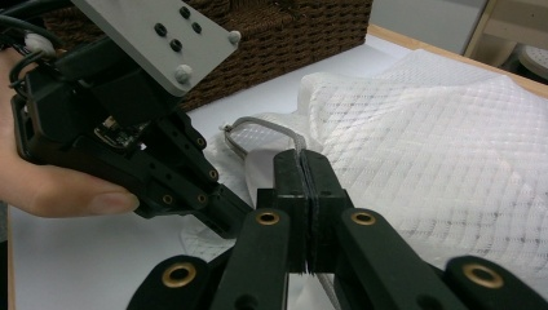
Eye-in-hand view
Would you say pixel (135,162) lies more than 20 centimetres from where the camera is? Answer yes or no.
no
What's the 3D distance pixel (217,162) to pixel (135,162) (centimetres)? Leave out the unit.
11.7
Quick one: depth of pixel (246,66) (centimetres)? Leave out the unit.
32.2
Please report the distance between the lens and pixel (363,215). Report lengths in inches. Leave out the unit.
2.8
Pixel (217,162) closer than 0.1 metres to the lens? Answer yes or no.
no
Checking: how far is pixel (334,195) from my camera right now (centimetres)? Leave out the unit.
7.9
